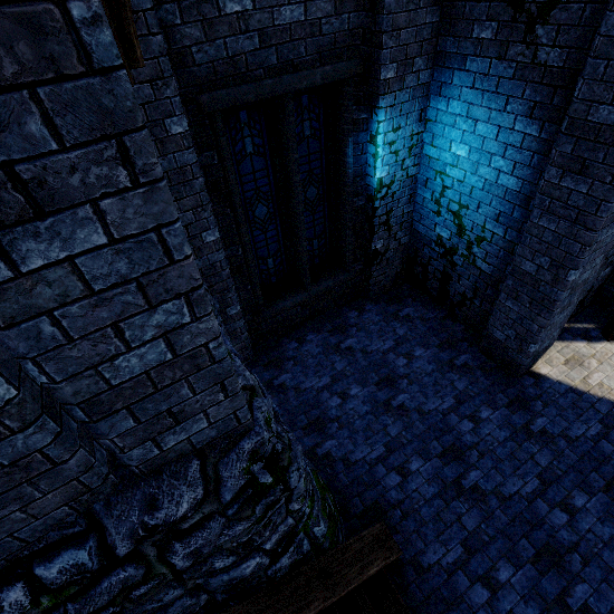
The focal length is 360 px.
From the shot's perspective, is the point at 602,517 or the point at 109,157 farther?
the point at 602,517

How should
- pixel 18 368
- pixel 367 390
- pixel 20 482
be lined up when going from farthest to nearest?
pixel 367 390 > pixel 20 482 > pixel 18 368

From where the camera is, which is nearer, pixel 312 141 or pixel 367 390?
pixel 312 141

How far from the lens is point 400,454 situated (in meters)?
5.58

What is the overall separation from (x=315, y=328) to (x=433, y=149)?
4021 millimetres

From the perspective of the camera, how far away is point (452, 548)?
15.5 ft

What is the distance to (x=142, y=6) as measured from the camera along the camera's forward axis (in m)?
3.17

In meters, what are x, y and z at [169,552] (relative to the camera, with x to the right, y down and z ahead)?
(-0.98, 1.73, 2.60)

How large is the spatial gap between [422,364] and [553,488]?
8.15 ft

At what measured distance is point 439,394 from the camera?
6236mm

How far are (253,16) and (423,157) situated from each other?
3.66 metres

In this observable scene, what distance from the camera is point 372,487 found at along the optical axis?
17.4 ft

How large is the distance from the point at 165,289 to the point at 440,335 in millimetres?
6429

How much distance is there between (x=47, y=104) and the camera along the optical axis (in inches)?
41.1

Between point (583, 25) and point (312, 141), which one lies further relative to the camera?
point (312, 141)

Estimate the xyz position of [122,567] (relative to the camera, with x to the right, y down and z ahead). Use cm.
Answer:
(-123, 172, 244)

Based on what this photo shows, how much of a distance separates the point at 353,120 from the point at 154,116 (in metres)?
2.99

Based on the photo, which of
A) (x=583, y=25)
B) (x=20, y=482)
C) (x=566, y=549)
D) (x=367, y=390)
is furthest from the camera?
(x=367, y=390)

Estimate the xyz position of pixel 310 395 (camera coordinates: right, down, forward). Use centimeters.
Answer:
(7, 156, 641)

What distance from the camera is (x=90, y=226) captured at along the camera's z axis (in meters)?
1.31

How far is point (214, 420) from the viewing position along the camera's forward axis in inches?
96.0

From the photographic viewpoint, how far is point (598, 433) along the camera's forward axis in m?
5.59

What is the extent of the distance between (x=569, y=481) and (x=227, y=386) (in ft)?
17.8
